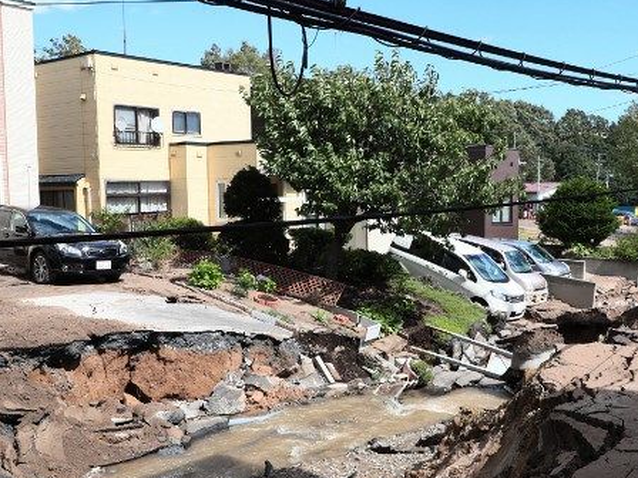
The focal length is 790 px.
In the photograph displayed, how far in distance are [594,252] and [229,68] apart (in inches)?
623

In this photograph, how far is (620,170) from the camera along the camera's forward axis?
55017 millimetres

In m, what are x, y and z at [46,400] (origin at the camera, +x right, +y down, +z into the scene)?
(-3.97, 2.37, 11.87)

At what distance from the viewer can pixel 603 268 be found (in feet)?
91.2

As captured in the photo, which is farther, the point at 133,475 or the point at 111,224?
the point at 111,224

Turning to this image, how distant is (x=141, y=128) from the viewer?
89.1 feet

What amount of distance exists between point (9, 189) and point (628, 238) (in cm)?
2019

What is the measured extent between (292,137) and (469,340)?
20.6 feet

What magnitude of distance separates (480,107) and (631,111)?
36137mm

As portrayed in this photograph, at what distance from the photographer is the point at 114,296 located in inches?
627

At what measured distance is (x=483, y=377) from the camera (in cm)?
1579

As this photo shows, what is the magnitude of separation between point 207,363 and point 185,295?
3.23 meters

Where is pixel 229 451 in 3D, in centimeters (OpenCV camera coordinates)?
(-132, 317, 1180)

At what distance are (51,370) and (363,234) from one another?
14.0m

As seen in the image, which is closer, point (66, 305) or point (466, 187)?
point (66, 305)

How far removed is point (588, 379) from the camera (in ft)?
28.9

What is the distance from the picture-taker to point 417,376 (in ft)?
52.2

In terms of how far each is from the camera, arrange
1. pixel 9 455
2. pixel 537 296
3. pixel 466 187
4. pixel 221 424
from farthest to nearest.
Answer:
pixel 537 296, pixel 466 187, pixel 221 424, pixel 9 455

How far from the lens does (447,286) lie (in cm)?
2127

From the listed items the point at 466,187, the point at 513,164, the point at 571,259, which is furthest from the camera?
the point at 513,164

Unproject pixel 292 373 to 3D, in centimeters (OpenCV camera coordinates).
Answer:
(-50, 257, 1512)

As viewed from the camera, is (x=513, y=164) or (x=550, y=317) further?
(x=513, y=164)

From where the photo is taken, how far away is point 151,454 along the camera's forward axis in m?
11.8
